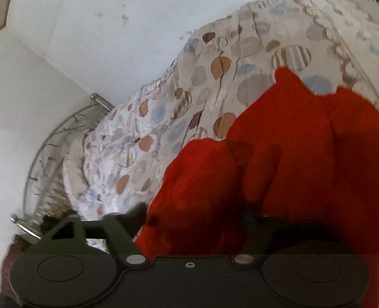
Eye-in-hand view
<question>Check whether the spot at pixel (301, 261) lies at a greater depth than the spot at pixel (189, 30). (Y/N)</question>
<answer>N.</answer>
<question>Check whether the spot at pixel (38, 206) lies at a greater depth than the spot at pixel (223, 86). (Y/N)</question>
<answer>Y.</answer>
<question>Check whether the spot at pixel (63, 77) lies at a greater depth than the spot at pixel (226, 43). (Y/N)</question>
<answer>Y.</answer>
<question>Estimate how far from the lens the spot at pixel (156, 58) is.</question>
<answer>Around 1.357 m.</answer>
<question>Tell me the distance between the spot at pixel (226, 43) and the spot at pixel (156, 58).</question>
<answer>Around 1.146 m.</answer>
